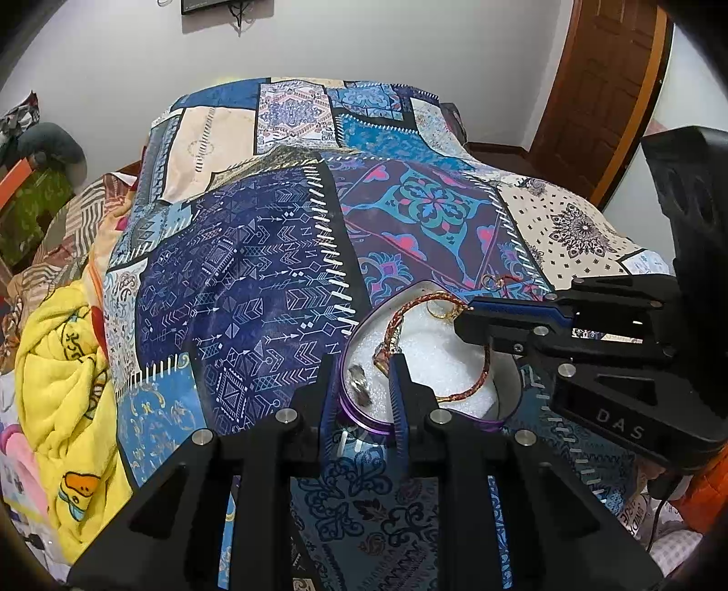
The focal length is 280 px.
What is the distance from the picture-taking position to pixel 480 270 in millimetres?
242

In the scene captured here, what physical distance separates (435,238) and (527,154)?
2270 millimetres

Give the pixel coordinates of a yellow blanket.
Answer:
[64, 387]

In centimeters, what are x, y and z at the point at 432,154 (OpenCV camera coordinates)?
(14.7, -30.3, 54.9)

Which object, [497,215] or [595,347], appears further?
[497,215]

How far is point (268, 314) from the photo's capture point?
7.14 inches

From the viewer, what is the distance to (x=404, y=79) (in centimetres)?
119.8

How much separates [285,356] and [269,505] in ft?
0.407

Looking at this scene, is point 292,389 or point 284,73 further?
point 284,73

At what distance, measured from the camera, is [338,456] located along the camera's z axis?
0.432ft

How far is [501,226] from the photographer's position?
27.6cm

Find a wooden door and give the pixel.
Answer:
(601, 91)

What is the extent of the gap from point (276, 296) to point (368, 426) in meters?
0.108

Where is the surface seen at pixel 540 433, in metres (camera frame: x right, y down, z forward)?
(0.116, 0.093, 0.141)

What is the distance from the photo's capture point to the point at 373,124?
0.573 metres

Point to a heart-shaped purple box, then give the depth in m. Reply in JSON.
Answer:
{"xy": [364, 421], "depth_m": 0.131}

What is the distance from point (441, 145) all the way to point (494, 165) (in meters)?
1.394

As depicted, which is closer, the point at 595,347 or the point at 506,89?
the point at 595,347

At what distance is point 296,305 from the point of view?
0.187 m

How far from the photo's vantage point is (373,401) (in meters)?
0.135
